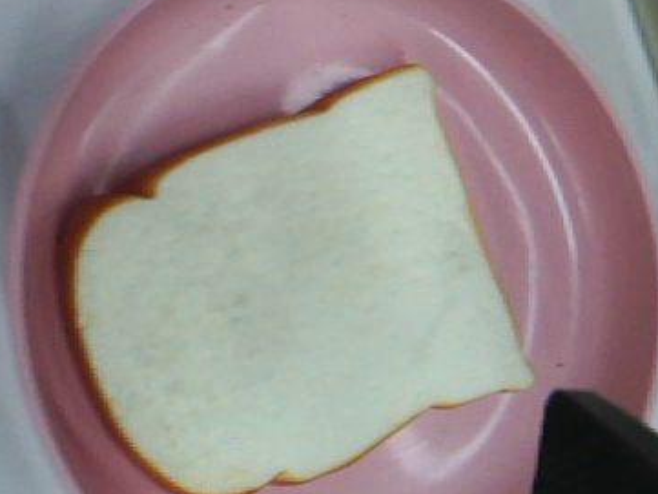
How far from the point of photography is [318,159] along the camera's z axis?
0.869 feet

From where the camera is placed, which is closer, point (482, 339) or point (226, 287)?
point (226, 287)

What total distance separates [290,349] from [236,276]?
0.027 meters

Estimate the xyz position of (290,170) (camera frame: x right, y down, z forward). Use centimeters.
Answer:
(-1.1, -2.2, 26.1)

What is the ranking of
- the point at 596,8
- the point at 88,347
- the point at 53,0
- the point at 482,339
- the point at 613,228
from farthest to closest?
the point at 596,8 → the point at 613,228 → the point at 482,339 → the point at 53,0 → the point at 88,347

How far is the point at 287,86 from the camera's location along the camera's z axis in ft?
0.930

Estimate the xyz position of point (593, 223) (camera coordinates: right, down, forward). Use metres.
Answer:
(0.088, -0.008, 0.315)

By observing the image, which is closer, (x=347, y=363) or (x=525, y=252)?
(x=347, y=363)

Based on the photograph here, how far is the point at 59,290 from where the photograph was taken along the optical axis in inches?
9.62

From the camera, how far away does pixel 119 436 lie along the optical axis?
244 millimetres

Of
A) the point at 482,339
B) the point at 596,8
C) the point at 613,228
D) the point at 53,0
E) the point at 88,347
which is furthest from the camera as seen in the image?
the point at 596,8

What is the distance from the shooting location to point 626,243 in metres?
0.312

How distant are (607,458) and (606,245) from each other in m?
0.218

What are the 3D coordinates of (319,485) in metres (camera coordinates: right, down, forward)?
(-0.003, 0.075, 0.287)

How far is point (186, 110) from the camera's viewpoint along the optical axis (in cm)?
26.8

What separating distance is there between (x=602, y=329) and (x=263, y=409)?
12.6 centimetres

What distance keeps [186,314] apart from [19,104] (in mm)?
79

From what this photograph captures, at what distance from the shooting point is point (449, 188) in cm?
28.2

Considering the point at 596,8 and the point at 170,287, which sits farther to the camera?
the point at 596,8

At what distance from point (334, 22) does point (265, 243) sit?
0.078m

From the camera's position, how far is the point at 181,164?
25.0 centimetres

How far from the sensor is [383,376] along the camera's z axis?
0.899 feet

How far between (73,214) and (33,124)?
31 millimetres
